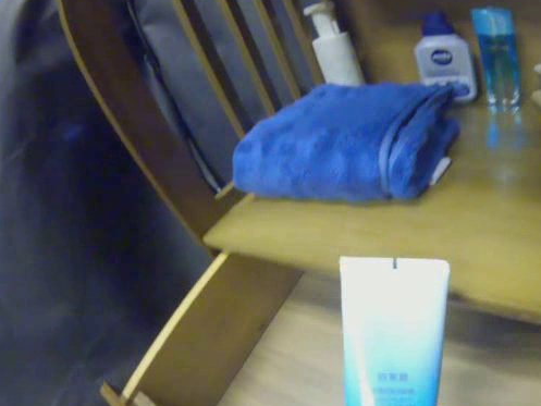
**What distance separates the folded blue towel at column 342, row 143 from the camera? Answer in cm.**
24.2

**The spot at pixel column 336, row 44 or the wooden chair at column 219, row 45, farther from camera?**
wooden chair at column 219, row 45

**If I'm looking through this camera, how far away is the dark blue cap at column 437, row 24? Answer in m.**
0.309

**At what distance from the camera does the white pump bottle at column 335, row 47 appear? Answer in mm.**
377

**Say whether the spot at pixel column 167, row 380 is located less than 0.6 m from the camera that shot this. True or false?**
True

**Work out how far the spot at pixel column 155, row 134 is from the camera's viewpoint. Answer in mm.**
283

